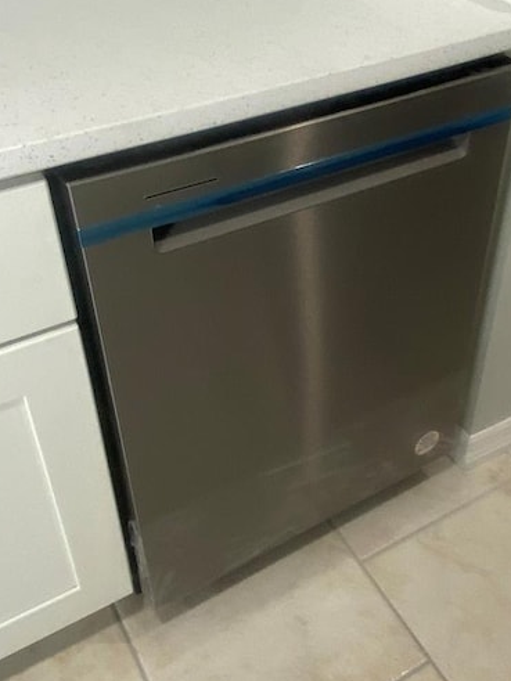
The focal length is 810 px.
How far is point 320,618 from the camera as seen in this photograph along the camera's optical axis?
145cm

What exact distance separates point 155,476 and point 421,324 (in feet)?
1.54

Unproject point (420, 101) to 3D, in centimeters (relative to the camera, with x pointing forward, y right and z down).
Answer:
(100, 21, -30)

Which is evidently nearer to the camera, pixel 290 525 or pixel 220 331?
pixel 220 331

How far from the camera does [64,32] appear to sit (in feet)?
3.42

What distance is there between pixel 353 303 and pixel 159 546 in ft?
1.54

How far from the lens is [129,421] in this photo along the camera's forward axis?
109 centimetres

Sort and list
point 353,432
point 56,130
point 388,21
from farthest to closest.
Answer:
point 353,432 → point 388,21 → point 56,130

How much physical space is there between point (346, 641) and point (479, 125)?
887 mm

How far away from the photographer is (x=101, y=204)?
88cm

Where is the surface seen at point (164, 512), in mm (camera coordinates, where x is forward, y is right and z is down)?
(1225, -132, 250)

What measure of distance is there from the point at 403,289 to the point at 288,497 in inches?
16.1

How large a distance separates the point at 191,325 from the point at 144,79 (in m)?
0.31

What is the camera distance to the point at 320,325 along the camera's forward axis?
45.7 inches

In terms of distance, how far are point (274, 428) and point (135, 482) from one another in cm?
22

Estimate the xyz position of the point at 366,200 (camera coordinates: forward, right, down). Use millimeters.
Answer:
(1060, 147, -186)

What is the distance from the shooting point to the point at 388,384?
4.37 feet

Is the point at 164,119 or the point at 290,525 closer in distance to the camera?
the point at 164,119

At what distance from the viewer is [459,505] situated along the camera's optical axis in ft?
5.29

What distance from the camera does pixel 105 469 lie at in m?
1.15

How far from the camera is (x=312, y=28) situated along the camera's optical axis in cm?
103

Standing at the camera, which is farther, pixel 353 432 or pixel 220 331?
pixel 353 432

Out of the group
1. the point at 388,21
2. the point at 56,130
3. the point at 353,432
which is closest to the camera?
the point at 56,130
